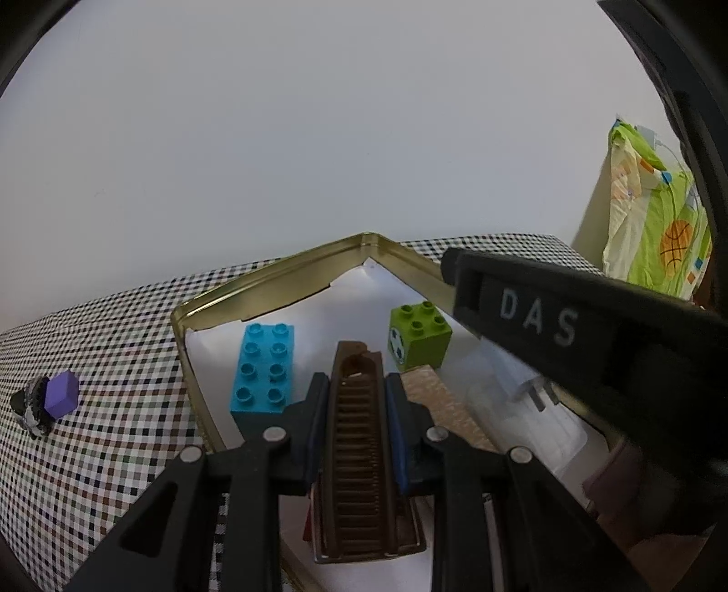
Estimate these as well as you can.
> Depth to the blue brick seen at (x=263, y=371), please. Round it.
Around 6 inches.
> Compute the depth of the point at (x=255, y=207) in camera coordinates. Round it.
Its depth is about 12 inches.
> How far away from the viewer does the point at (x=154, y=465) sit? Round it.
5 inches from the camera.
